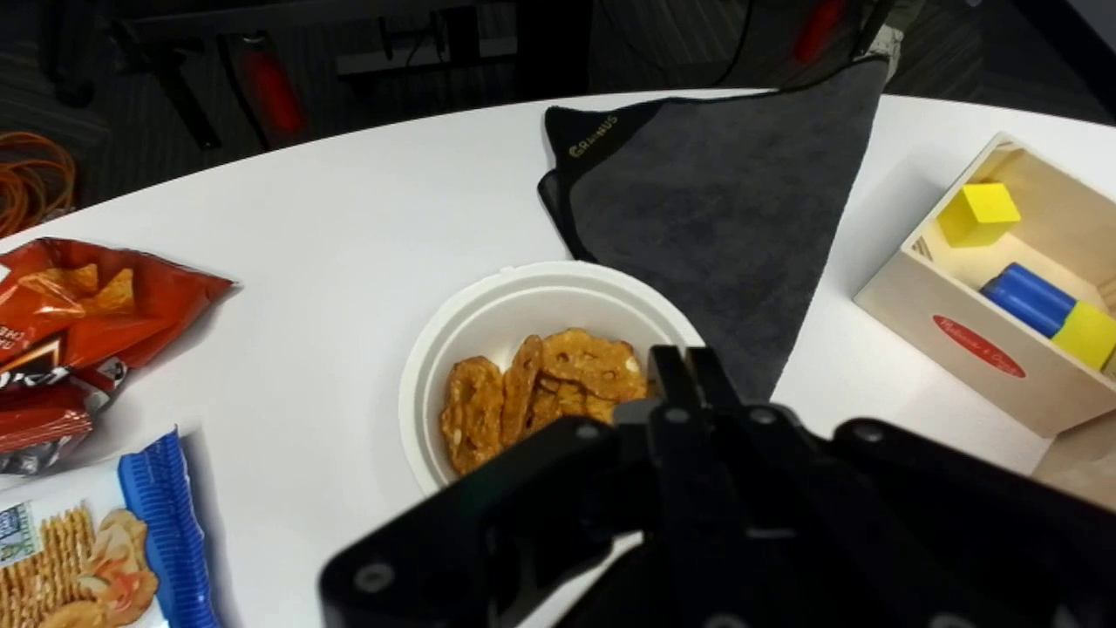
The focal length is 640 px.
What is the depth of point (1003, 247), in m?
0.436
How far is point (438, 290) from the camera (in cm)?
39.7
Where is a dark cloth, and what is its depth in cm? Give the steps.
Pixel: (714, 191)
Edge pixels: (546, 130), (835, 233)
Span in pixels = √((835 - 546)² + (233 - 130)²) = 307 px
Actual span ≈ 20.9 cm
Depth = focal length · actual span / span in pixels = 640 · 20.9 / 307 = 43.6 cm
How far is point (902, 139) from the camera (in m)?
0.482
